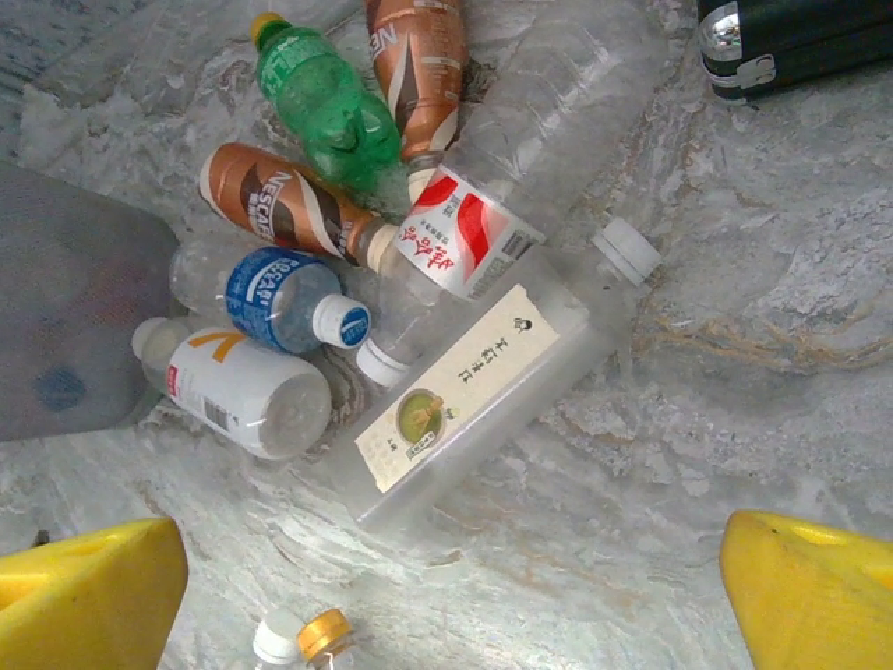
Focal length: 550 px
Q: To drag the white-capped bottle located at (265, 398) away from the centre of the photo, which way should it be pulled, right or left?
A: left
Q: Scanning the photo from top to bottom, do you reach the green bottle located at (345, 129) after the white-capped bottle located at (265, 398)?
A: no
Q: Scanning the photo from its left edge to its right, does the centre come before or after the white-capped bottle located at (265, 398)?
A: after
